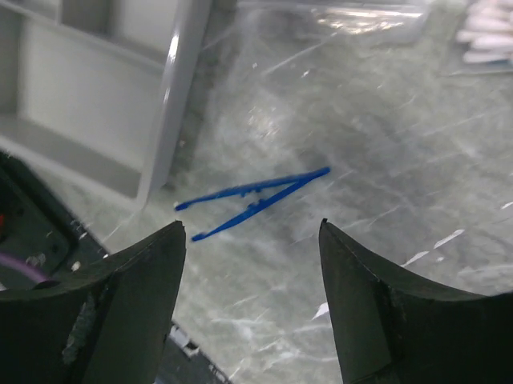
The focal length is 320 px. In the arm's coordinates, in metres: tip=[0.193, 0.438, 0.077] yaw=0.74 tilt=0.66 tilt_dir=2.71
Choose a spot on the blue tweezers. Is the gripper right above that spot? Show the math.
Blue tweezers: at (298, 180)
Where the gripper would land: (279, 197)
Gap right in the image ≈ 0.011 m
Gap up in the image ≈ 0.012 m
Image right, in the arm's axes = (cos(yaw), sin(yaw)) = (cos(0.74), sin(0.74)) = (0.738, 0.674)
Image up, in the arm's axes = (-sin(yaw), cos(yaw)) = (-0.674, 0.738)
Move = gap right × image right + gap up × image up = 0.011 × (0.738, 0.674) + 0.012 × (-0.674, 0.738) = (0.000, 0.016) m
New position = tip + move = (0.193, 0.438) + (0.000, 0.016) = (0.193, 0.454) m
Length of the move = √(0.000² + 0.016²) = 0.016 m
Lined up (within 0.02 m)? 0.016 < 0.02, so yes
